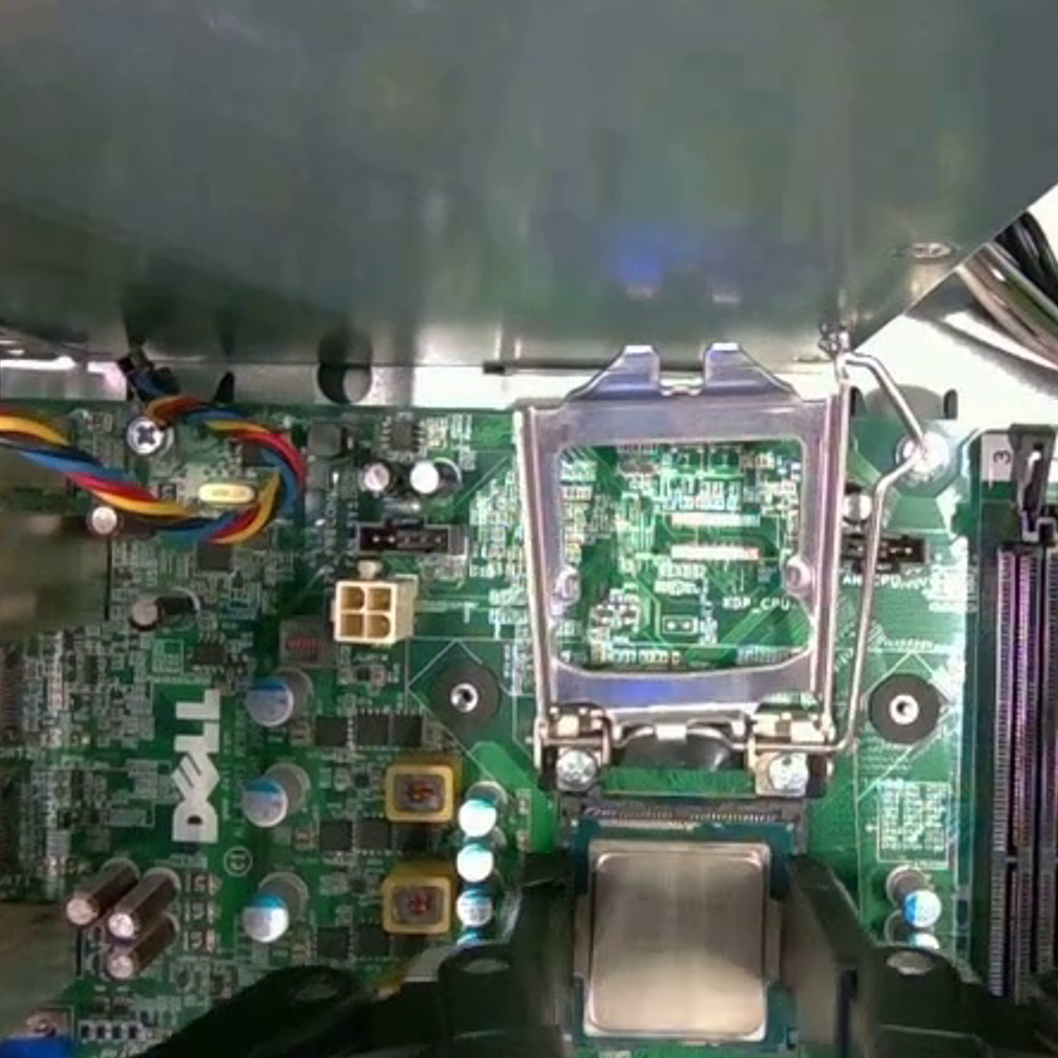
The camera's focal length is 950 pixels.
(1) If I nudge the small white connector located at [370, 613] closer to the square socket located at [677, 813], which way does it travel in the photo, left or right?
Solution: right
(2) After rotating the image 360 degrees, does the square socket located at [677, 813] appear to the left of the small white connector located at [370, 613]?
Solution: no
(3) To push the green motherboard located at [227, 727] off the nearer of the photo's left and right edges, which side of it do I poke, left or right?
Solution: right
